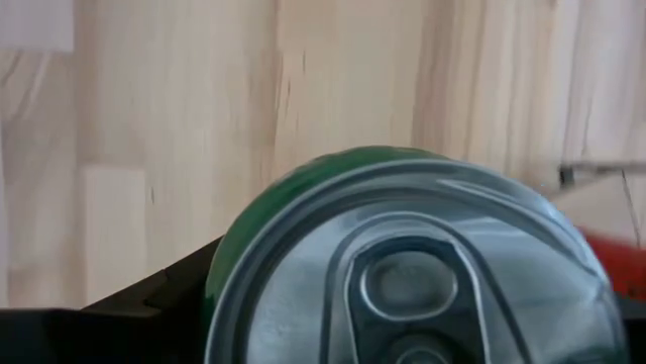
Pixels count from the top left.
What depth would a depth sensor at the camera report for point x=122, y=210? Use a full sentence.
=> The depth of point x=122, y=210 is 23.9 cm.
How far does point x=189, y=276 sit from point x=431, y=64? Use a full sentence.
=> Point x=431, y=64 and point x=189, y=276 are 25.5 cm apart.
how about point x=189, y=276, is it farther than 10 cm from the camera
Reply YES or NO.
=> NO.
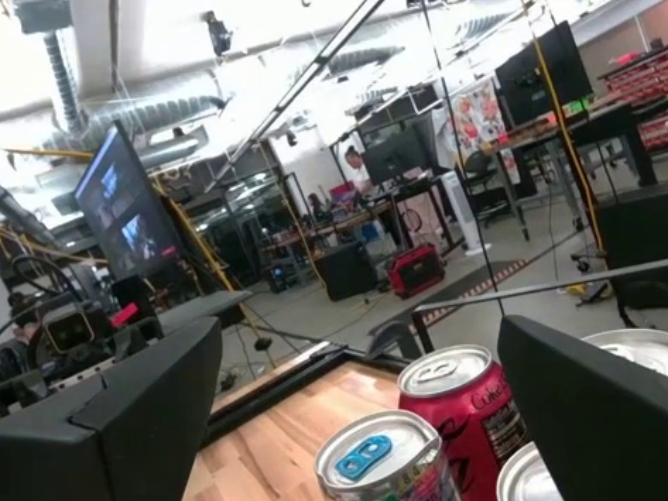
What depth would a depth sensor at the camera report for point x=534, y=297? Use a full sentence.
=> The depth of point x=534, y=297 is 304.7 cm.
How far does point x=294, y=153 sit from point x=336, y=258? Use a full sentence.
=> Point x=336, y=258 and point x=294, y=153 are 144.6 cm apart.
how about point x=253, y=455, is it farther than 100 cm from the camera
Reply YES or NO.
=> NO.
